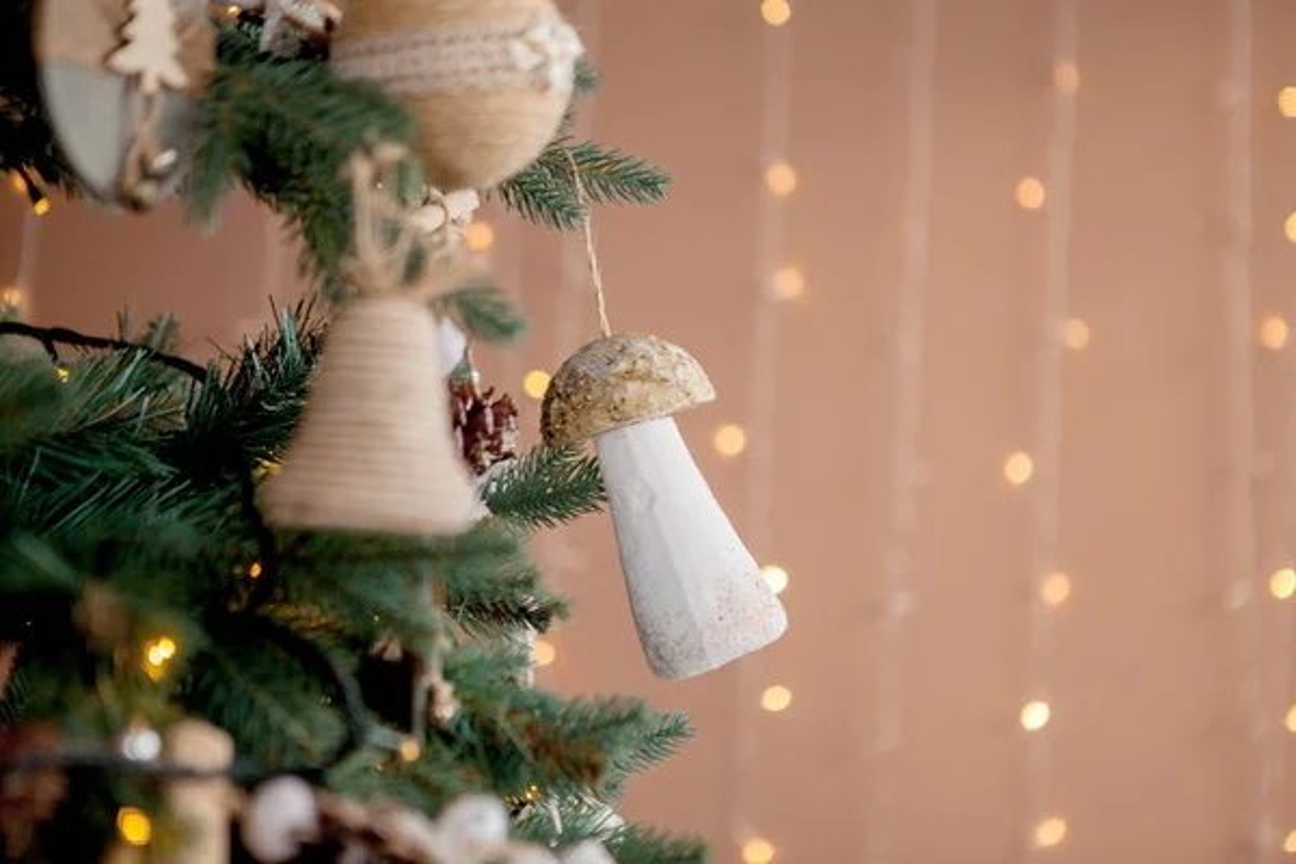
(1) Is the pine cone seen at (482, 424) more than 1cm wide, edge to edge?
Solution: Yep.
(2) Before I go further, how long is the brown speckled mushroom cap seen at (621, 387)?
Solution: Roughly 5.1cm.
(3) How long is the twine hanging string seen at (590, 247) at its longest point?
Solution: Roughly 6.1cm.
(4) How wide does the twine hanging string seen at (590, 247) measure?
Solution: Roughly 0.2cm.
